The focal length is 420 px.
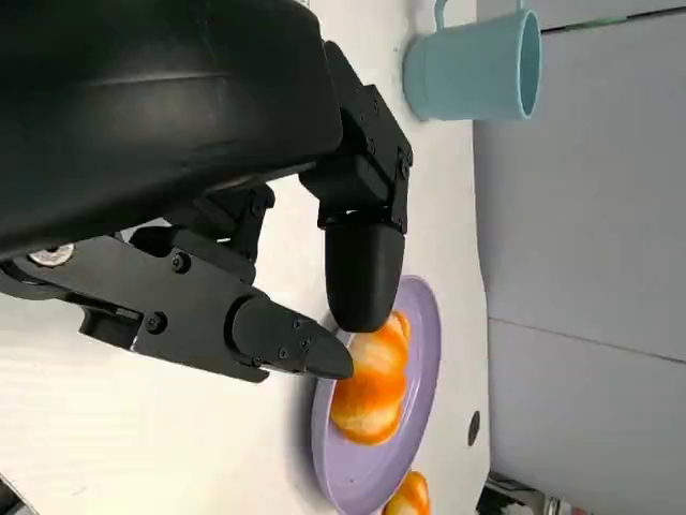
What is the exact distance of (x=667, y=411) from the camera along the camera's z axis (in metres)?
0.568

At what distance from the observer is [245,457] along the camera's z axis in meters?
0.248

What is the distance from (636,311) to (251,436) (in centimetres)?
51.5

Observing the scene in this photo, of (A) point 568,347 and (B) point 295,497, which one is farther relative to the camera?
(A) point 568,347

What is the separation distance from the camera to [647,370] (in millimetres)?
559

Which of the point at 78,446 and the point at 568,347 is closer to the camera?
the point at 78,446

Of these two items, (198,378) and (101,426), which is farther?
(198,378)

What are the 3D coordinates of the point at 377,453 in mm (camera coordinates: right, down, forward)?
(26, 177, 383)

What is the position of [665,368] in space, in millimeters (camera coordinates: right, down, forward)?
(413, 143, 545)

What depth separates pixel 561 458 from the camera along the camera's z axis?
715mm

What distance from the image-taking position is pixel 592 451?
670 millimetres

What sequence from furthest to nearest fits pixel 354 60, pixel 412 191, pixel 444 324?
pixel 444 324 > pixel 412 191 > pixel 354 60

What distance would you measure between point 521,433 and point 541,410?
0.078 metres

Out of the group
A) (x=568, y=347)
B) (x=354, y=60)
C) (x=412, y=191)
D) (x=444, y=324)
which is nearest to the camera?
(x=354, y=60)

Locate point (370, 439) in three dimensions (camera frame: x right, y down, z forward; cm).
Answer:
(1.5, 12.8, 29.9)

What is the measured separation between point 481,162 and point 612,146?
0.490 feet

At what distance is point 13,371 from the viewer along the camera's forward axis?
0.147 m

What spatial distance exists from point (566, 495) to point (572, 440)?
0.143 metres

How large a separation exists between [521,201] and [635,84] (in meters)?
0.175

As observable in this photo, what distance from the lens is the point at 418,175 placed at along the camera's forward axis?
0.394 m

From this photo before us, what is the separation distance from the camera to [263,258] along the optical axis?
0.242m

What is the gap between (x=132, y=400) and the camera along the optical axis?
18.5cm

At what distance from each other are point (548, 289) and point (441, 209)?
24.8 centimetres
